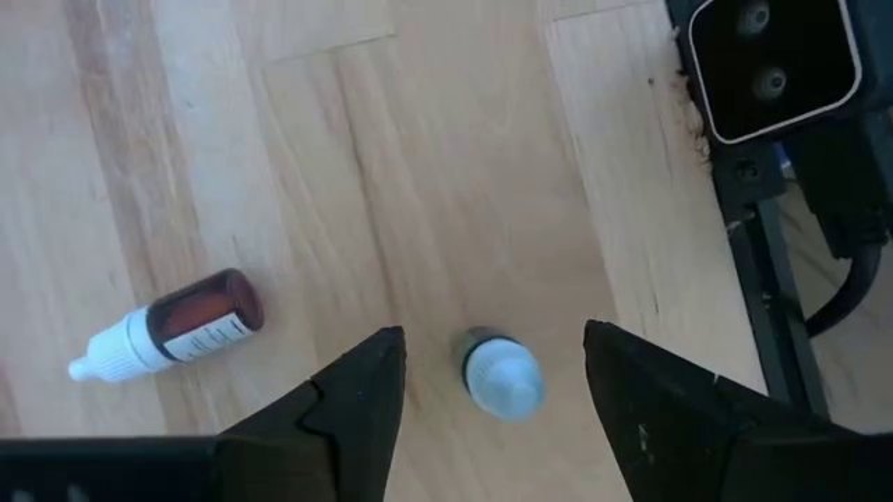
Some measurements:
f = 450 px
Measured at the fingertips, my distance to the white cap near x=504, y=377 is 1.4cm.
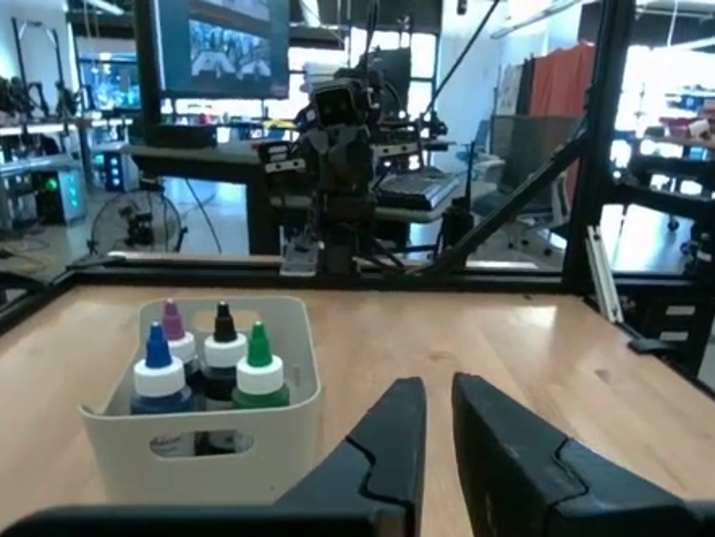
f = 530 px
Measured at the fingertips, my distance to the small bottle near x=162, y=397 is 23.5cm.
